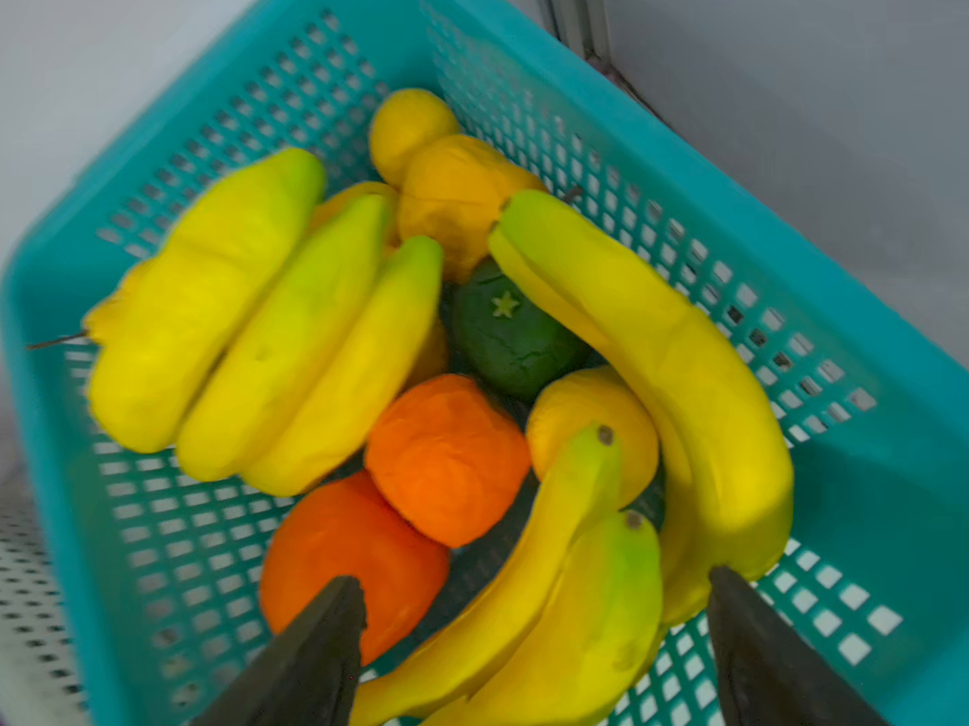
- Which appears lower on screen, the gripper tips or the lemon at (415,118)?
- The gripper tips.
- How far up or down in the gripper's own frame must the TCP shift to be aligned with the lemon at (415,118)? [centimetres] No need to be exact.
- 7 centimetres up.
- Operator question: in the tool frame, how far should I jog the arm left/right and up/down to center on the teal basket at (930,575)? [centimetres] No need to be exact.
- 11 centimetres to the right, 2 centimetres down.
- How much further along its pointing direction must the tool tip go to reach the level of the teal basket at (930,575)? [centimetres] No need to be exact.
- 2 centimetres.
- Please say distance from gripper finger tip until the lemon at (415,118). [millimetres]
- 227 millimetres.
